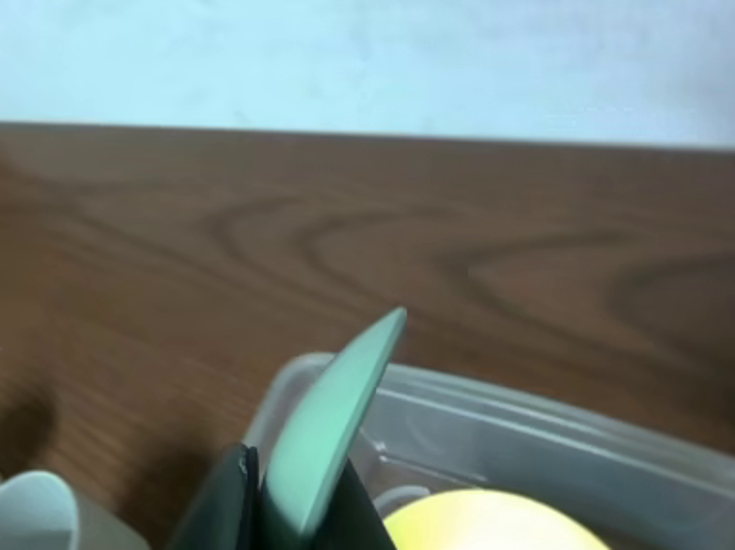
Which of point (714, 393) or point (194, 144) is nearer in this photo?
point (714, 393)

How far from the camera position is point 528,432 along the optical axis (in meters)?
0.223

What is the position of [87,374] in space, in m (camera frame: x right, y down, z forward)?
(-0.204, 0.073, 0.431)

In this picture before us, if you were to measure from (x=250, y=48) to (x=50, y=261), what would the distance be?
0.263m

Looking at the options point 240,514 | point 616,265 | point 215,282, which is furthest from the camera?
point 215,282

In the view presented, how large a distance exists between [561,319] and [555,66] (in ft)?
0.445

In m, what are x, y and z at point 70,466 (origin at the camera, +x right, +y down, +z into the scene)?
(-0.198, 0.129, 0.392)

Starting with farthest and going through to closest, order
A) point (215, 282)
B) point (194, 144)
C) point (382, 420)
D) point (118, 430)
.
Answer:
point (194, 144) → point (215, 282) → point (118, 430) → point (382, 420)

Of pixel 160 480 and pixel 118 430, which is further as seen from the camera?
pixel 118 430

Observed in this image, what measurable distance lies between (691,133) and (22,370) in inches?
18.86

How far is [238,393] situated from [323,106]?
21.7 centimetres

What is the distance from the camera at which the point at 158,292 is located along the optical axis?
0.453m

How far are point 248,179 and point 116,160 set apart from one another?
17.0 centimetres

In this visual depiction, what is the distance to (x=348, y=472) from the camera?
0.086 metres

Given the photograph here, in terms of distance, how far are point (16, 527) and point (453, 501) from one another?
223mm

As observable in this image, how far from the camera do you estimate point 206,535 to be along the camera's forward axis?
0.222 ft

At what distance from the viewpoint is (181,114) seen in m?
0.544

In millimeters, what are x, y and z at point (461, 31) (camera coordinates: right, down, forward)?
(50, -134, 350)

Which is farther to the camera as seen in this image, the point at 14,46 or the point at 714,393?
the point at 14,46

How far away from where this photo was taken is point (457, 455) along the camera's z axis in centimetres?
27.4

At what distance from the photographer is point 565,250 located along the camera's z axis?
367mm

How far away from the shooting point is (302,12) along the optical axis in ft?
1.251

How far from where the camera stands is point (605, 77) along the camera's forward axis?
0.345 meters
